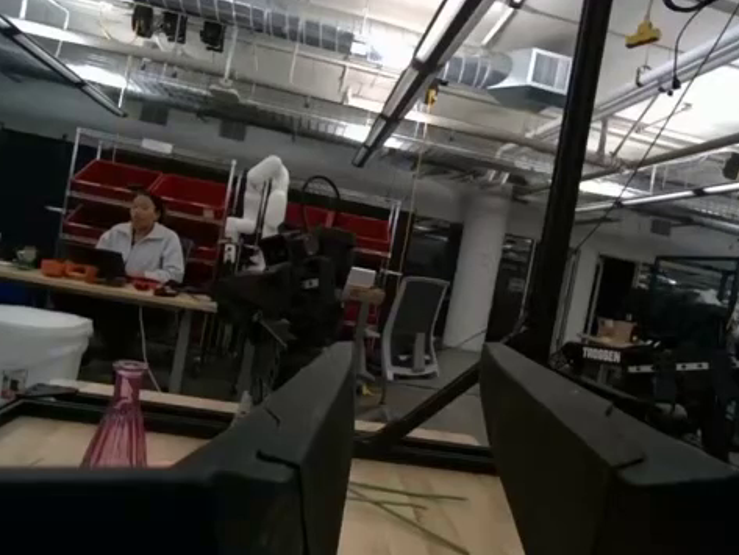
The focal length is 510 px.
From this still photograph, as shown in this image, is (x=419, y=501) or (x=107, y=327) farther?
(x=107, y=327)

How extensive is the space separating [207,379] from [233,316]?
3013 mm

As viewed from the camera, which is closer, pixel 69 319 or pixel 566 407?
pixel 566 407

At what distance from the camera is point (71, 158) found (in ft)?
12.32

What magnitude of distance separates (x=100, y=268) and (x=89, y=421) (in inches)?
96.69

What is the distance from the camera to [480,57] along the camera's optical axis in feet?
11.93

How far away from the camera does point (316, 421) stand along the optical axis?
0.227 feet

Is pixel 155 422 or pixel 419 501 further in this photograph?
pixel 155 422

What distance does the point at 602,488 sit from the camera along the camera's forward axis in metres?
0.06

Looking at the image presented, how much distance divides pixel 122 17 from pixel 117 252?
2.40m

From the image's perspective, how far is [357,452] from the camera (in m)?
0.76

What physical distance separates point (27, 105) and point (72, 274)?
2.72 meters

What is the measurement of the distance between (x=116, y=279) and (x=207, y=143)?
2.36m

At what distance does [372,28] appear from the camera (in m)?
3.51

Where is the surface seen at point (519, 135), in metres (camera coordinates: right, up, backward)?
(1.352, 1.284, -4.542)

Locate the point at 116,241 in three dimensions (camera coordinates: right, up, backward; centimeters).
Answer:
(-158.6, 22.5, -318.1)

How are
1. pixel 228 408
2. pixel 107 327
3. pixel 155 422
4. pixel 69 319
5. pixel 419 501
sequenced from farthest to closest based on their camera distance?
pixel 107 327 → pixel 69 319 → pixel 228 408 → pixel 155 422 → pixel 419 501

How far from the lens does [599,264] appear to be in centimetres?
509.5

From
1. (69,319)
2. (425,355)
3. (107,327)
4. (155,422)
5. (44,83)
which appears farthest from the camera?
(44,83)

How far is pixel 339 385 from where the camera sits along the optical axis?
0.272 ft

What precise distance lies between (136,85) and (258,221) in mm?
2858

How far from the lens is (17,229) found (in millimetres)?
3488

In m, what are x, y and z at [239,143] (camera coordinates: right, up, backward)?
(-1.244, 1.288, -4.872)
